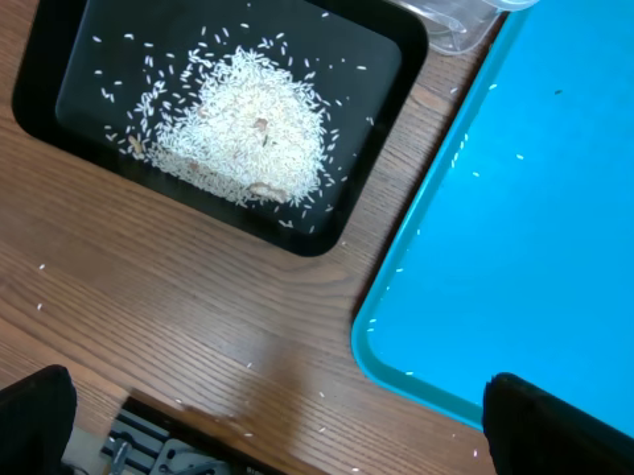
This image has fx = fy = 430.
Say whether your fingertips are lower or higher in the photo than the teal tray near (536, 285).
lower
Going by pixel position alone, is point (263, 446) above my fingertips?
no
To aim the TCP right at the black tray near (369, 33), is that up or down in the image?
up
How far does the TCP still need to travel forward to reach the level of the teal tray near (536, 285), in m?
about 0.228 m
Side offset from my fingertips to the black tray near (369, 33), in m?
right: 0.066 m
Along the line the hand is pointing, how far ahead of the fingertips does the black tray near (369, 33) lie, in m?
about 0.288 m
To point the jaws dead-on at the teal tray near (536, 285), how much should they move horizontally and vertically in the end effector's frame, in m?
right: 0.210 m, down: 0.117 m
